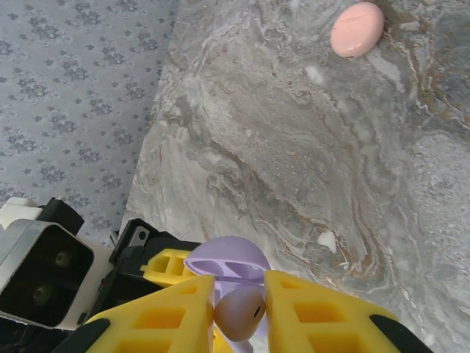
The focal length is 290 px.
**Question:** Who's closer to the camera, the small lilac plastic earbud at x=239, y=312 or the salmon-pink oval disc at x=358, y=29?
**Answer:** The small lilac plastic earbud

